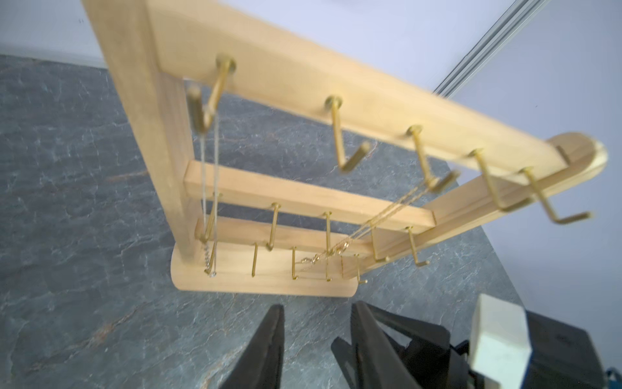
the point at (167, 316) distance from viewpoint ... 9.6in
range the point at (563, 60) to the point at (416, 138) ... 24.6in
the point at (85, 139) farther than the point at (416, 138) by ... 7.7in
the point at (461, 286)–the point at (438, 314) distance ... 3.6in
